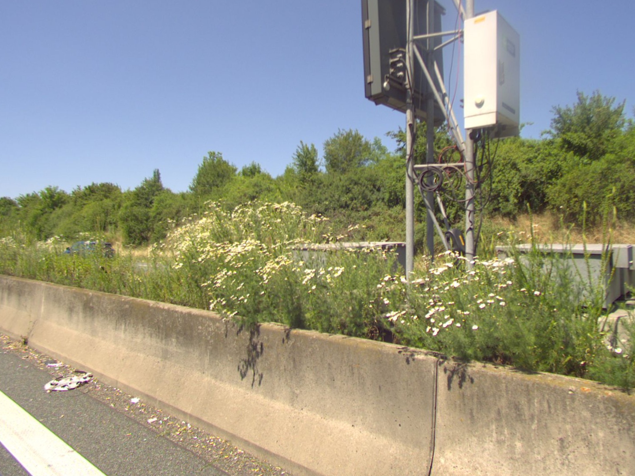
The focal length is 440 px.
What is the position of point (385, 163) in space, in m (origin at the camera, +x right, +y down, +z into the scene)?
(4.98, -5.32, 32.25)

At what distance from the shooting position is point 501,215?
1054 inches

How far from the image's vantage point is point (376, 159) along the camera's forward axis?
36.4 m

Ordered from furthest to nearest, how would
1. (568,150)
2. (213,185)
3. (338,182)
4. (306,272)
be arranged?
(213,185), (338,182), (568,150), (306,272)

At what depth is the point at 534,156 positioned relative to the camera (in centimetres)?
2614

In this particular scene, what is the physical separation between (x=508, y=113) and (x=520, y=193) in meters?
25.2

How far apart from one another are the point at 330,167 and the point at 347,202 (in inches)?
300

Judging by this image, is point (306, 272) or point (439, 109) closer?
point (439, 109)

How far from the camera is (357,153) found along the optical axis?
39.9 metres

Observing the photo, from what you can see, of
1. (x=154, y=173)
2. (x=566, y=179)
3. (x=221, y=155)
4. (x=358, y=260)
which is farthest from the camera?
(x=221, y=155)

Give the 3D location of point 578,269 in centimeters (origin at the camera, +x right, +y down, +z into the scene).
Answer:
(134, 16, 226)

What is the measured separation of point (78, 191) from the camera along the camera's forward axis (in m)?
72.3

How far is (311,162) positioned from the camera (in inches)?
1575

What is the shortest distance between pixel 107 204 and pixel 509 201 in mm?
52741

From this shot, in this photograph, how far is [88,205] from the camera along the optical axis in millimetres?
65667

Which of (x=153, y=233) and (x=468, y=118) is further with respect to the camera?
(x=153, y=233)

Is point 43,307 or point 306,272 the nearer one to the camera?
point 306,272

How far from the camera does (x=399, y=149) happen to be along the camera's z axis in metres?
32.6

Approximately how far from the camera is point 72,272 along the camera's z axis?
6.28m

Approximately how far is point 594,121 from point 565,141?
256 centimetres

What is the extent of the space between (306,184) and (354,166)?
5498mm

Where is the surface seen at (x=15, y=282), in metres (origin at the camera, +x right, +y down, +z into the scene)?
(-4.85, 0.70, 7.03)

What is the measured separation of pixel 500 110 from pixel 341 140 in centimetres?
3895
